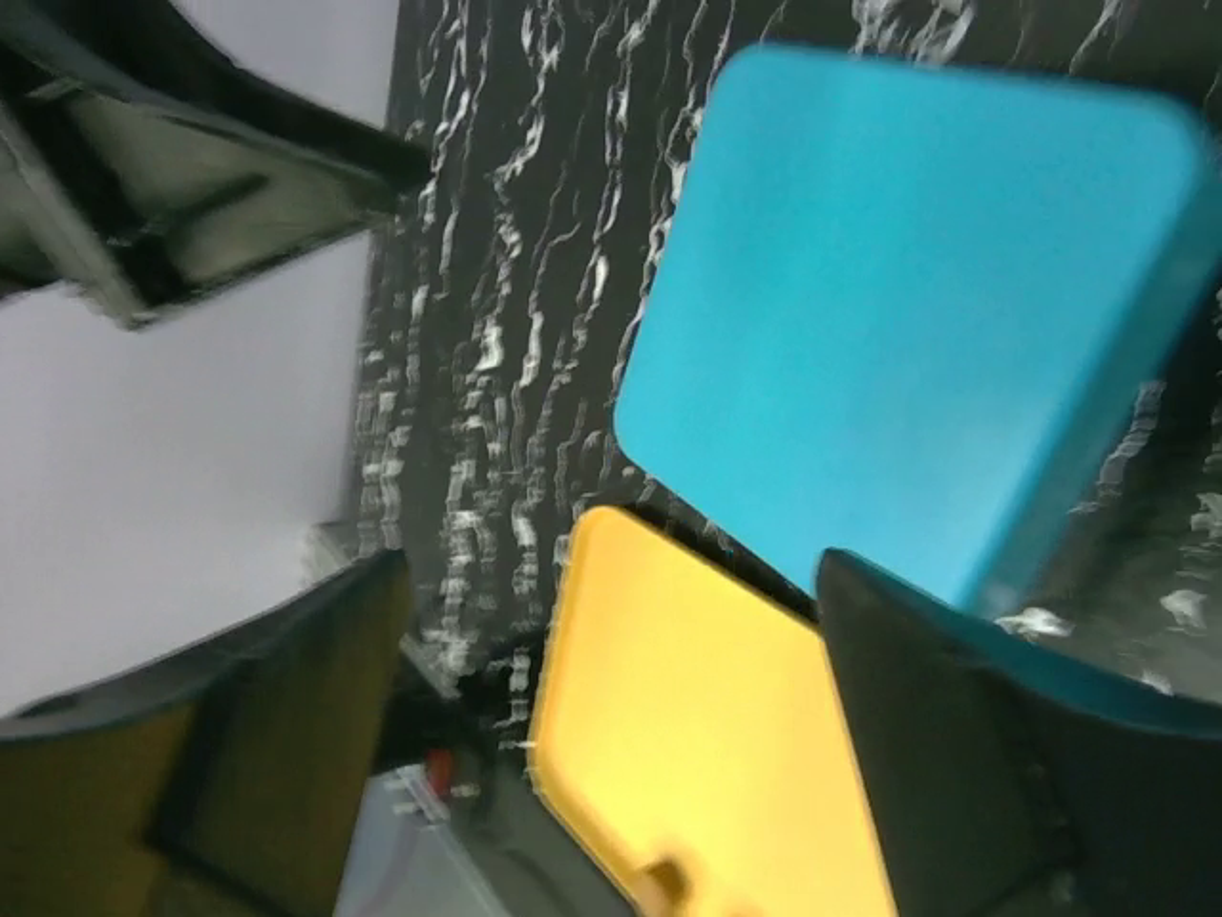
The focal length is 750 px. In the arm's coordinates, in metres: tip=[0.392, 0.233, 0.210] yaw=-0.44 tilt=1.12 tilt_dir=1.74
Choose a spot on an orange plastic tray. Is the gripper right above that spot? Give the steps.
Orange plastic tray: pixel (694, 759)
Where the gripper would land: (950, 514)
Gap right in the picture ≈ -0.176 m
Gap up in the picture ≈ -0.156 m
Picture right, in the arm's axes = (cos(yaw), sin(yaw)) = (cos(-0.44), sin(-0.44)) = (0.905, -0.426)
Picture up, in the arm's axes = (-sin(yaw), cos(yaw)) = (0.426, 0.905)
Move = gap right · picture right + gap up · picture up = -0.176 · (0.905, -0.426) + (-0.156) · (0.426, 0.905) = (-0.226, -0.066) m
Target = tip + move = (0.392, 0.233) + (-0.226, -0.066) = (0.166, 0.167) m
Distance to move = √((-0.226)² + (-0.066)²) = 0.235 m
Lined up (within 0.02 m)? 0.235 ≥ 0.02, so no
